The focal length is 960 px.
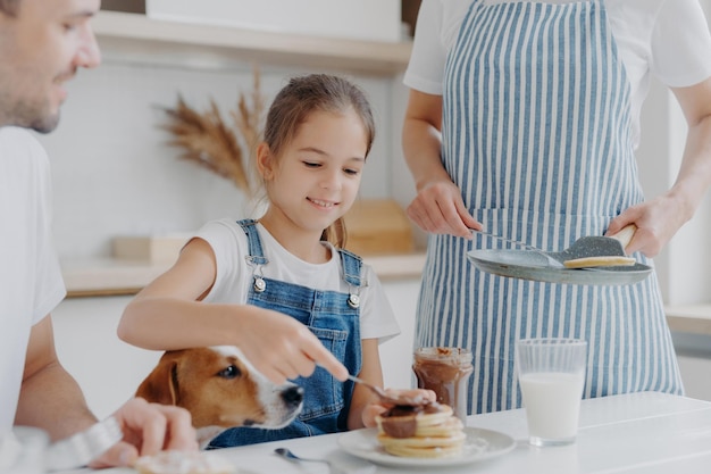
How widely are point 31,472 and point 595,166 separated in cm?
100

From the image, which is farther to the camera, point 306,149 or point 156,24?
point 156,24

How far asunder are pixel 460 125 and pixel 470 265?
24 cm

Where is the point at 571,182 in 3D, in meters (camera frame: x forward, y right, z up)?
(1.52, 0.34, 0.09)

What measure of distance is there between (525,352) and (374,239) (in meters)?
1.96

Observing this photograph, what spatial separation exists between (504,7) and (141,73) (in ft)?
5.16

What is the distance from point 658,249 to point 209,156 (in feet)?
5.93

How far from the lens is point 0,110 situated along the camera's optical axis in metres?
0.93

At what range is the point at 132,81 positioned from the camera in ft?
9.45

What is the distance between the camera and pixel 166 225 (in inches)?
117

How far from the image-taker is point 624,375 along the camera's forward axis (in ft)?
4.86

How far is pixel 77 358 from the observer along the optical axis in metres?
2.33

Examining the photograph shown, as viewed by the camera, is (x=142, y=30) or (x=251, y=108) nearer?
(x=142, y=30)

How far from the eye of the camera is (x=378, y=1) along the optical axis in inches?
115

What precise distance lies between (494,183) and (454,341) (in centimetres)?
26

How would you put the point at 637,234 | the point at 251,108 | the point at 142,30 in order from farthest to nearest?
1. the point at 251,108
2. the point at 142,30
3. the point at 637,234

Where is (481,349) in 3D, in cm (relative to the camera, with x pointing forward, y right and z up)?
(152, 20, -18)

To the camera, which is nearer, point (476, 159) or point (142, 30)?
point (476, 159)

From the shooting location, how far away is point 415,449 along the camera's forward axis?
101 cm

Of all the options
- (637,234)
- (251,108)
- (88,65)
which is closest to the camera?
(88,65)

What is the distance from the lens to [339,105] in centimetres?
150

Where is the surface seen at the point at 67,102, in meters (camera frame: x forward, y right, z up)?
(2.77, -0.83, 0.39)

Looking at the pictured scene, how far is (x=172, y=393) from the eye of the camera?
47.1 inches
